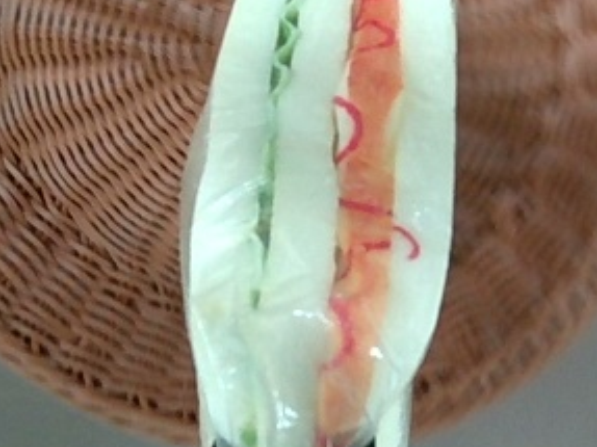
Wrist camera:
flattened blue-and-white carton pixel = Not in the image.
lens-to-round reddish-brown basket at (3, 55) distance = 32 cm.
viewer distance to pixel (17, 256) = 33 cm.
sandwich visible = 1.
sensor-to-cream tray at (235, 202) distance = Not found.
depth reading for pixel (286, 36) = 17 cm.
